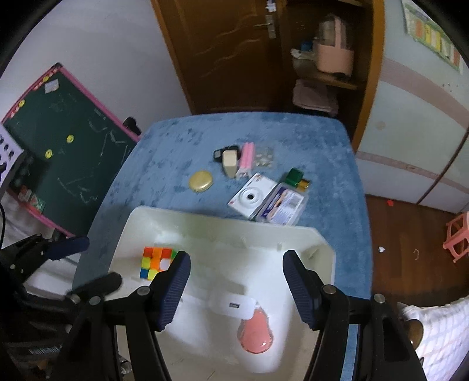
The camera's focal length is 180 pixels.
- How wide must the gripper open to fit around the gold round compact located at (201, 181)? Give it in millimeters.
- 52 mm
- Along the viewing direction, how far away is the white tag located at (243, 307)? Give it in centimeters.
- 19.8 cm
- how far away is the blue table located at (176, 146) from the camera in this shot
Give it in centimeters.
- 46.6 cm
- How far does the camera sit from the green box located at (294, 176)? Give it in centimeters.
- 30.9 cm
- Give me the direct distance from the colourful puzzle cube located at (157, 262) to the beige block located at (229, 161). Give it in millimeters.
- 217 mm
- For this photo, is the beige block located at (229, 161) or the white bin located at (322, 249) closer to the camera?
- The white bin
